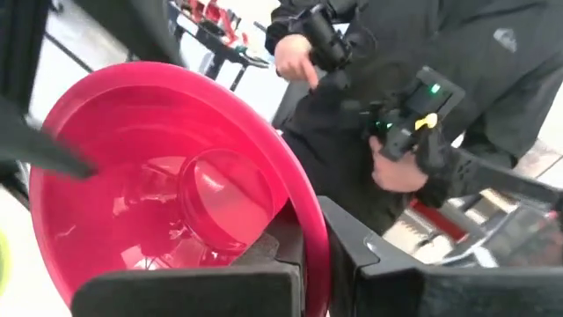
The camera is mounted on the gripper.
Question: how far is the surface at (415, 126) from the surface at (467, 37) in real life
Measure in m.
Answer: 0.206 meters.

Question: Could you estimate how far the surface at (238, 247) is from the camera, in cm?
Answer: 13.5 centimeters.

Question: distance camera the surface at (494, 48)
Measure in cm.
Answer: 48.8 centimeters.

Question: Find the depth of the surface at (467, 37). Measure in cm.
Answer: 49.7 centimeters.

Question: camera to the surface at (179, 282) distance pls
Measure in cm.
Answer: 3.5 centimeters.

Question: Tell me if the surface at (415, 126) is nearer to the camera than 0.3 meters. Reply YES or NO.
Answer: NO.

